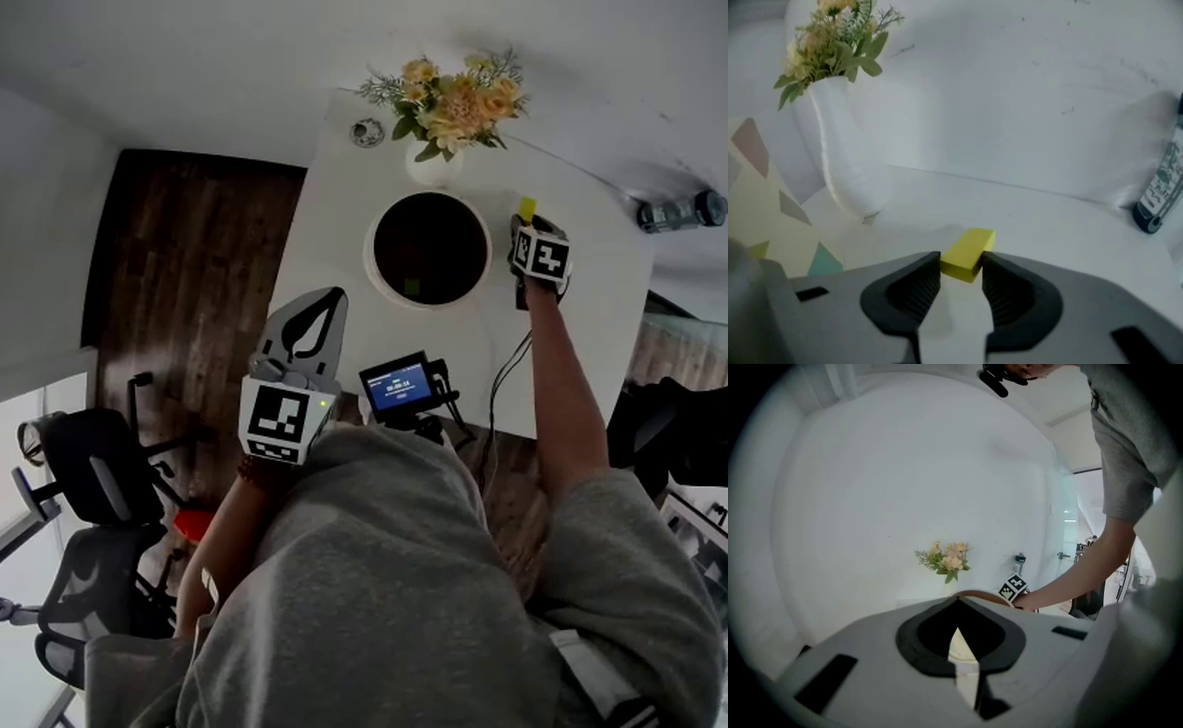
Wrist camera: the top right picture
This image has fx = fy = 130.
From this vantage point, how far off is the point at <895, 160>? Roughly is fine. 34 centimeters.
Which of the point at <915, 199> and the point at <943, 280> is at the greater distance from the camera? The point at <915, 199>.
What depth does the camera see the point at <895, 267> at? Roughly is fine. 7 centimeters.
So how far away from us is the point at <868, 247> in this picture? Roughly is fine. 15 centimeters.
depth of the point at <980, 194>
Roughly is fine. 23 centimeters.
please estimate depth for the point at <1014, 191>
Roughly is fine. 23 centimeters.
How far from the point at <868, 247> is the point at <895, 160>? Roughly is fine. 24 centimeters.
